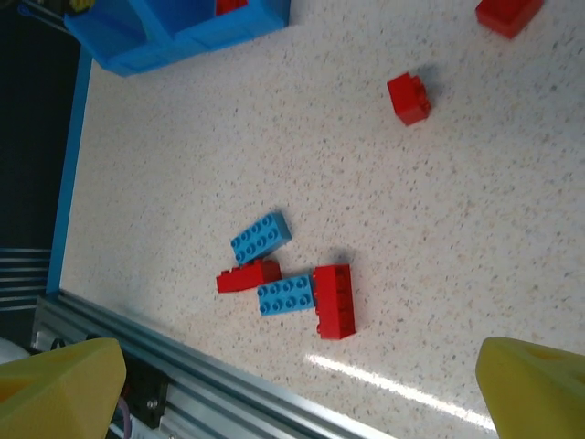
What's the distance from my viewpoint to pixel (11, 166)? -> roughly 25.3 inches
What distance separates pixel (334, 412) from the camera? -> roughly 13.1 inches
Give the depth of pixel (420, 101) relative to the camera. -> roughly 11.1 inches
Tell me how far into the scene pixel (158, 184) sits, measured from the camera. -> roughly 20.0 inches
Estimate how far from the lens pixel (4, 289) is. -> roughly 25.7 inches
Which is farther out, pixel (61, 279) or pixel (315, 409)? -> pixel (61, 279)
